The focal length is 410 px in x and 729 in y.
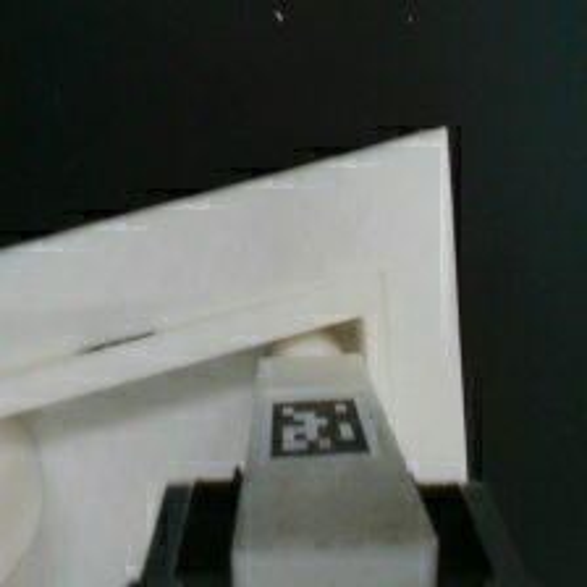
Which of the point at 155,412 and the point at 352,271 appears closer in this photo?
the point at 352,271

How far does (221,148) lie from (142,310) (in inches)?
1.72

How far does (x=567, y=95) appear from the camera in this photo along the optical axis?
141 millimetres

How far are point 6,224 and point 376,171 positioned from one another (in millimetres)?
135

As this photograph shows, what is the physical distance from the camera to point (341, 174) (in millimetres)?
118

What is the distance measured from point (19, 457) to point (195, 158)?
0.084 m

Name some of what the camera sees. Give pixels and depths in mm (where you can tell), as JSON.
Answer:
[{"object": "big white panel", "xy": [250, 276], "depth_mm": 123}, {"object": "leg", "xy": [315, 499]}]

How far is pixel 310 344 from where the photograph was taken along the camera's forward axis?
0.126m

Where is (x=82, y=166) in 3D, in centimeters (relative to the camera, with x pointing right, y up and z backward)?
(-7.8, 2.5, -15.0)

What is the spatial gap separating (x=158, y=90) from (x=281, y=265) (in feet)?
0.203

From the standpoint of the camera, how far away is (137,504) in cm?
16.1

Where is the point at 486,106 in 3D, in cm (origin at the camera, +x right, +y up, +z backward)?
(6.5, 3.5, -14.3)

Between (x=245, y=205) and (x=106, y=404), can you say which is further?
(x=106, y=404)

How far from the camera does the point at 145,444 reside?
158 millimetres

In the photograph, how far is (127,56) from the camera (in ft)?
0.477

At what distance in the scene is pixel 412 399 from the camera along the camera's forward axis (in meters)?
0.125

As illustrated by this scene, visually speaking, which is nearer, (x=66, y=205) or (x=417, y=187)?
(x=417, y=187)

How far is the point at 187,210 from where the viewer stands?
0.121 m
